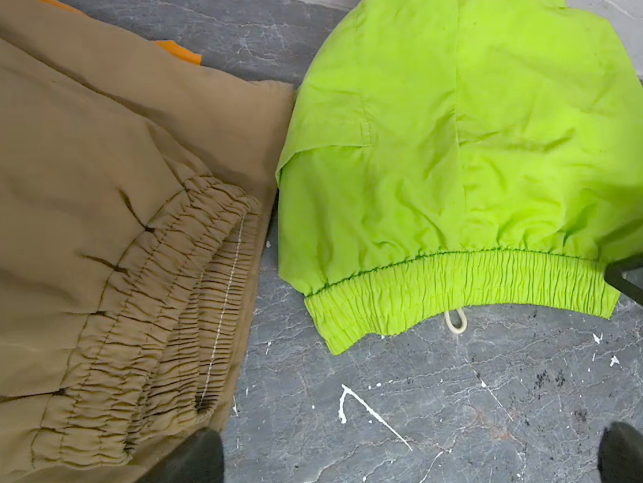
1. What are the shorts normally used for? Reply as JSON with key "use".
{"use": "wearing on the lower body"}
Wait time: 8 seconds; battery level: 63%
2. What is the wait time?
8 seconds
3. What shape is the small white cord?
A loop
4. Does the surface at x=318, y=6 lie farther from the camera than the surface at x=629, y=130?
yes
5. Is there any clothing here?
Yes, there is clothing in view.
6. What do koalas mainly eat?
Eucalyptus leaves
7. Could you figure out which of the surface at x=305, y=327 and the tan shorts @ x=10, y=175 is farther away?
I think the surface at x=305, y=327.
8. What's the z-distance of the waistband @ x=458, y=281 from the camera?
About 30.2 centimeters.
